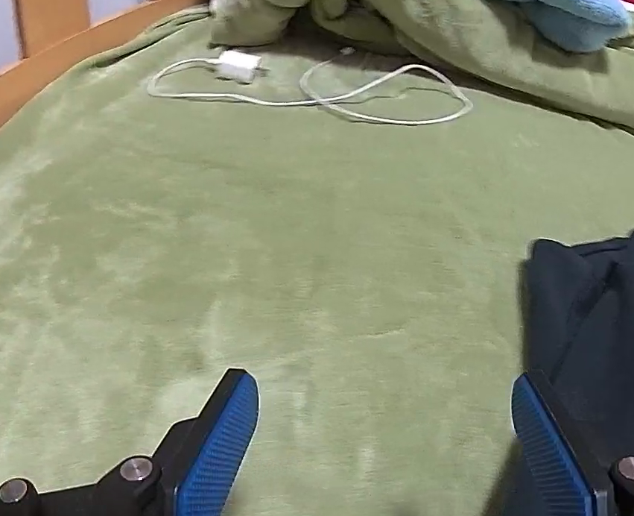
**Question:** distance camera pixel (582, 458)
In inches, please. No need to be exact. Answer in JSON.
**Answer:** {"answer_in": 3}

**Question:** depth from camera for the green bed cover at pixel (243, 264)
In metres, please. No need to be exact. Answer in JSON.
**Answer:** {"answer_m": 0.28}

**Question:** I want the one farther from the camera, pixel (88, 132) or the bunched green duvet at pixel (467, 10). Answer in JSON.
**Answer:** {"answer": "bunched green duvet at pixel (467, 10)"}

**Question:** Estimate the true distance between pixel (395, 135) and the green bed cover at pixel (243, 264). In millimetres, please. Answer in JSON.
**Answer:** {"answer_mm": 208}

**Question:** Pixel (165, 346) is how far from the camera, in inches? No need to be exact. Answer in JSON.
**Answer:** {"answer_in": 9}

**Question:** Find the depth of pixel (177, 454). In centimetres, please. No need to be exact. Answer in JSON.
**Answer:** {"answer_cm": 8}

